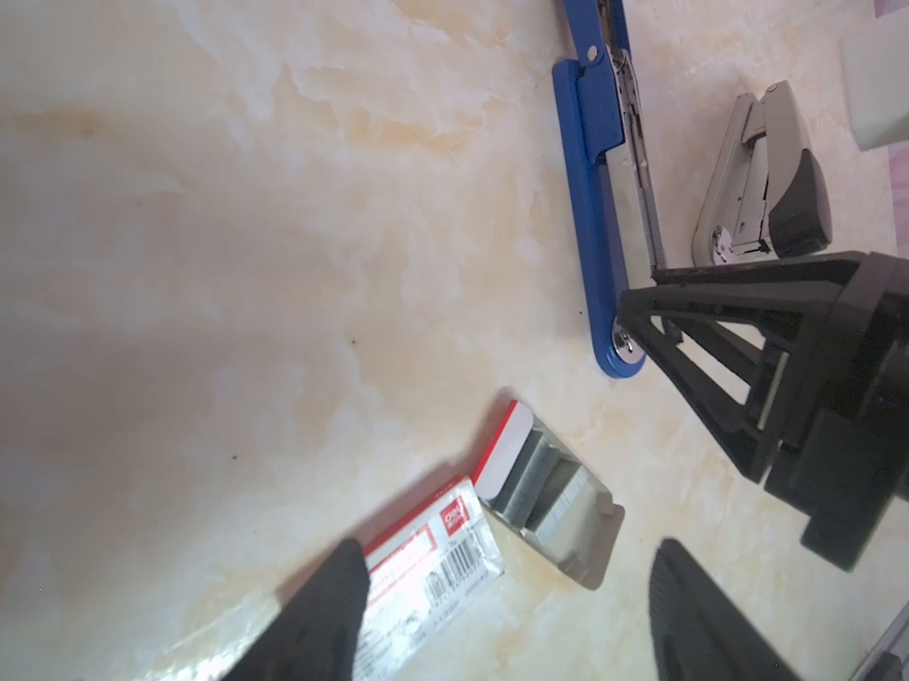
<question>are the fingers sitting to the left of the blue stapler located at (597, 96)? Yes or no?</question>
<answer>yes</answer>
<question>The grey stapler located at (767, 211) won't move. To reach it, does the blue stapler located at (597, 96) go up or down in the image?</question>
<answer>down</answer>
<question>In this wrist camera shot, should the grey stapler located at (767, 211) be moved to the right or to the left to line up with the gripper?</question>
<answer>left</answer>
